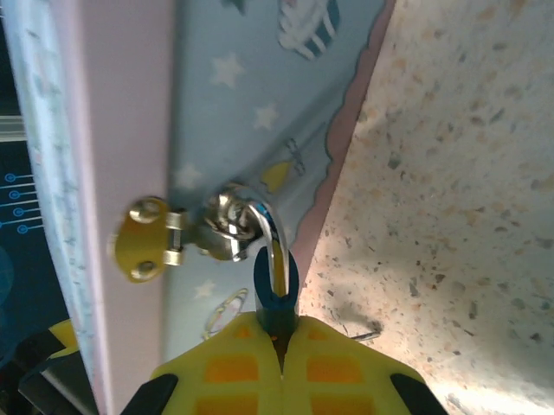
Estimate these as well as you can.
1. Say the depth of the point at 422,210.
Around 90 mm
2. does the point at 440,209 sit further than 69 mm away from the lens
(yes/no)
Yes
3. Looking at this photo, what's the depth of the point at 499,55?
Around 70 mm
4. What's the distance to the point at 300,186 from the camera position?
Around 94 mm
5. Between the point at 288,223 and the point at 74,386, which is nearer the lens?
The point at 288,223
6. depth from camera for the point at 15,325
Around 648 mm
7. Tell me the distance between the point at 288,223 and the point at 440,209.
Around 42 mm
